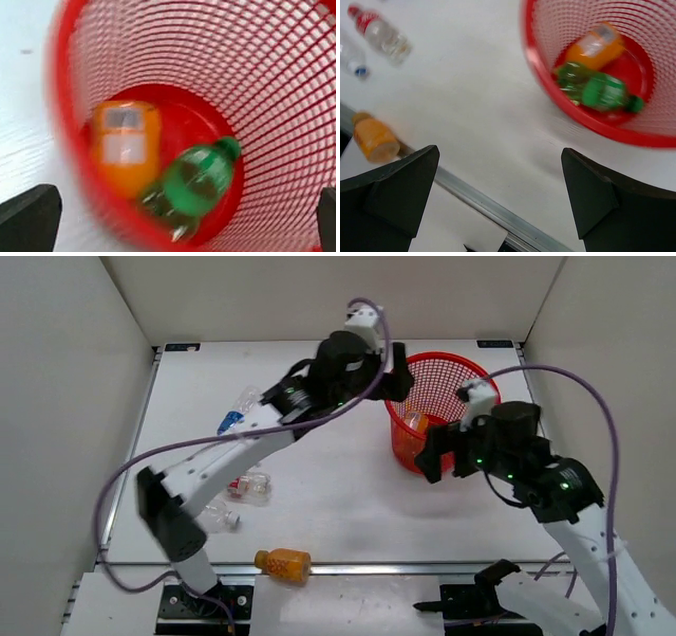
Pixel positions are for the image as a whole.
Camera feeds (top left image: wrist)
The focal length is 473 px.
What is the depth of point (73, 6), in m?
0.296
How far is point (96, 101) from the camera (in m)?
0.457
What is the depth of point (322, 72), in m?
0.421
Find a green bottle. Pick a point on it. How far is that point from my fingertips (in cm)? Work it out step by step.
Where the fingertips would meet: pixel (186, 196), depth ≈ 14.9 cm
Green bottle: pixel (194, 181), depth ≈ 42.3 cm
Ahead = object depth − fingertip depth = 42.3 − 14.9 = 27.4 cm
Right of the fingertips ≈ -0.2 cm
Down from the fingertips ≈ 1.7 cm
Distance = √(ahead² + right² + down²) = √(27.4² + (-0.2)² + 1.7²) = 27.5 cm
